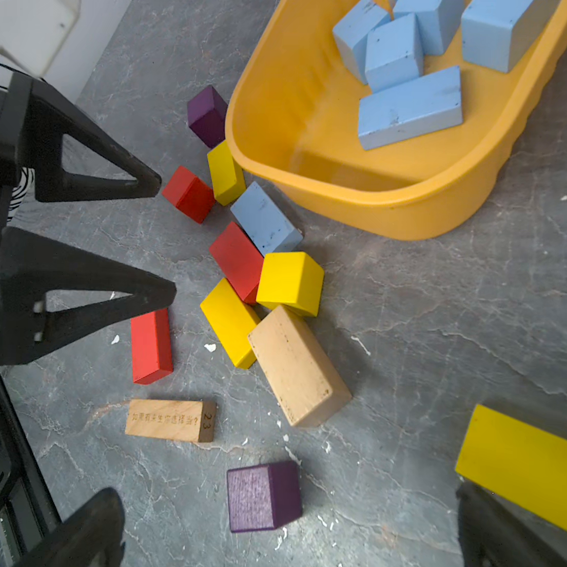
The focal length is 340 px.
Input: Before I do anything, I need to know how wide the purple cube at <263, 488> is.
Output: 3.9 cm
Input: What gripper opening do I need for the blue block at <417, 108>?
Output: 3.2 cm
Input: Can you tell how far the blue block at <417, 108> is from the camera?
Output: 20.6 cm
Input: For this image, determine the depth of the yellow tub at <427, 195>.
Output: 14.0 cm
